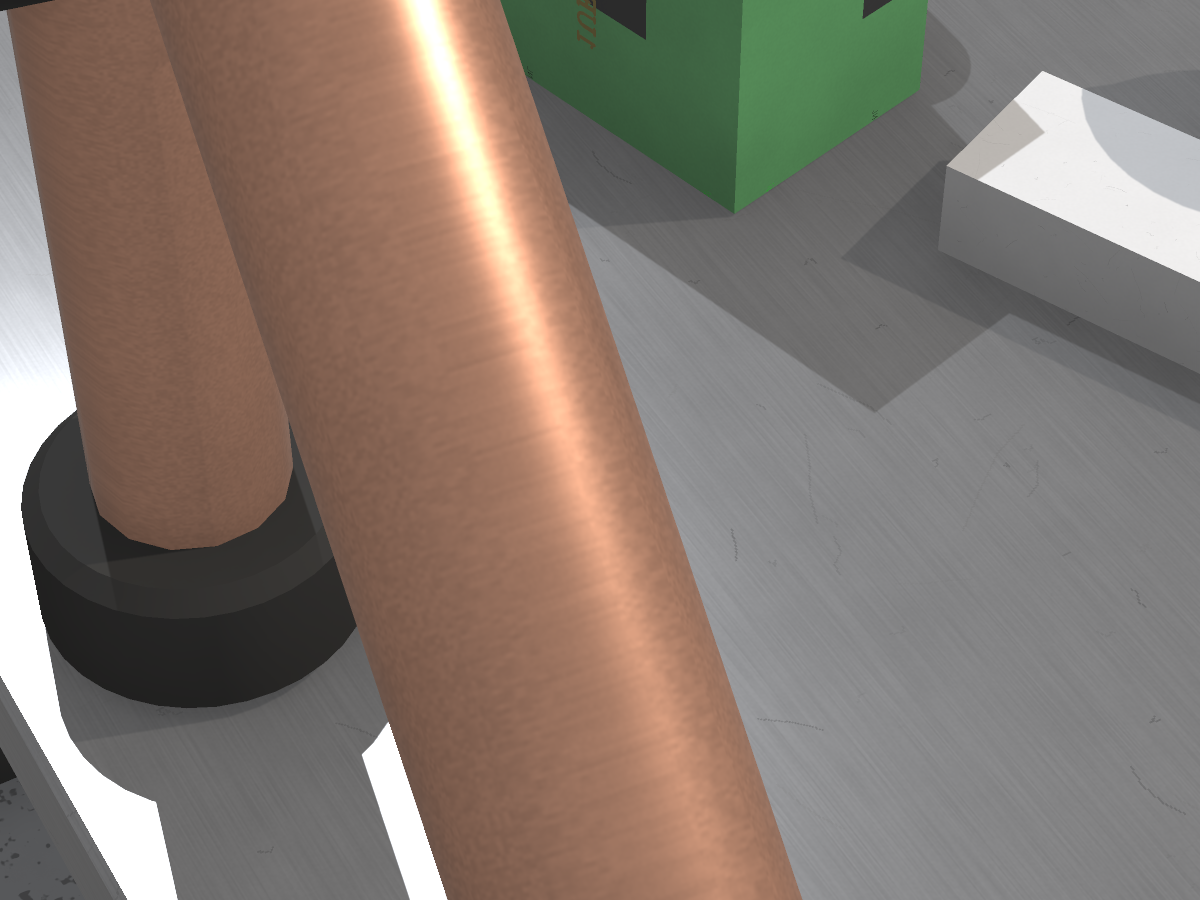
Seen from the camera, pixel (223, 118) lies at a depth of 35.4cm.
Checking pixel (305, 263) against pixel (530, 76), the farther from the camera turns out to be pixel (530, 76).
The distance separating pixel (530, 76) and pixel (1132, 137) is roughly 14.8cm.
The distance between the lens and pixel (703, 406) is 67.4cm.
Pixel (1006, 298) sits 69.8cm from the camera.
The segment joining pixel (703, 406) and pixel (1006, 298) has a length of 7.7cm.
